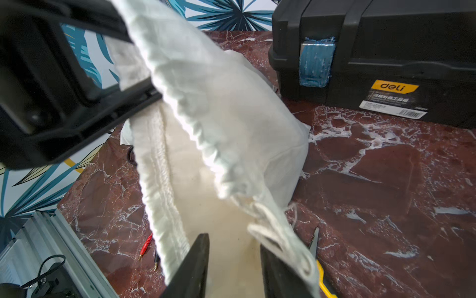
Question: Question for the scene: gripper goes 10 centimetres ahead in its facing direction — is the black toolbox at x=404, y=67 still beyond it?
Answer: Yes.

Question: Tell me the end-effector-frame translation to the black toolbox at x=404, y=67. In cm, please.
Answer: 22.2 centimetres right, 7.6 centimetres up, 17.8 centimetres forward.

